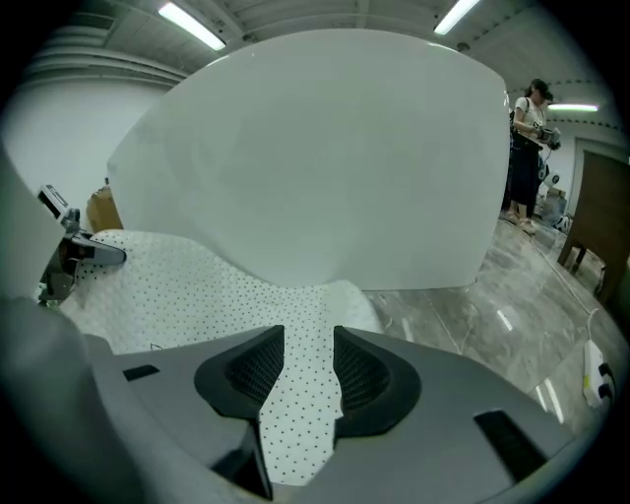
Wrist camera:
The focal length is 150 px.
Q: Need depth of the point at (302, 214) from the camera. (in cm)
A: 28.7
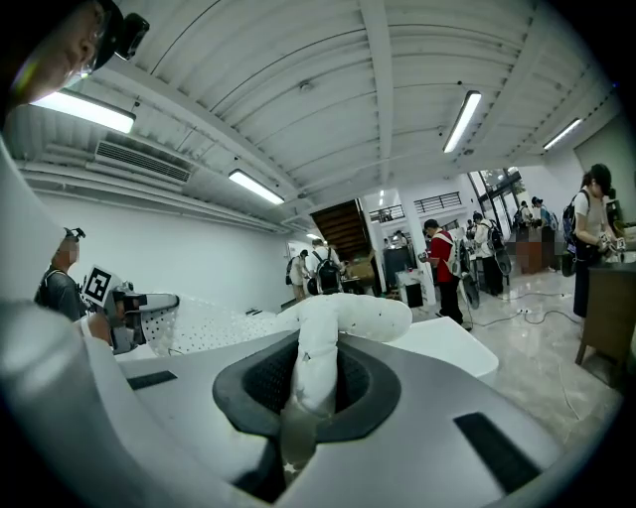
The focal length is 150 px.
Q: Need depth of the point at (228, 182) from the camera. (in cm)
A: 213.6
